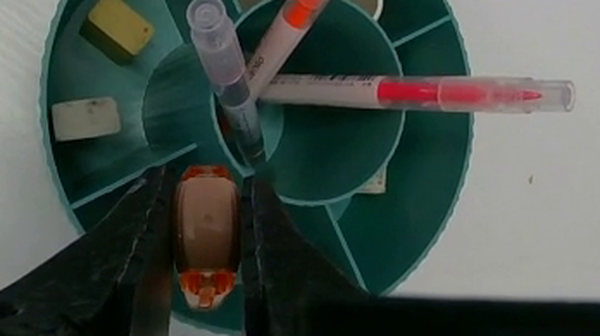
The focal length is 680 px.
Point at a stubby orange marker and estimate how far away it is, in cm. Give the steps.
Position in the image: (206, 228)
Edges: (206, 166), (206, 308)
Span in pixels = 308 - 166 = 142 px
True span: about 2.9 cm
Depth = focal length * true span / span in pixels = 680 * 2.9 / 142 = 13.9 cm
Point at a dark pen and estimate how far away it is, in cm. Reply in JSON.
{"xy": [223, 60], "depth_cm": 15.3}
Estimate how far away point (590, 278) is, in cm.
37.2
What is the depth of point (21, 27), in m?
0.284
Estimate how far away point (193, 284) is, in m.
0.138
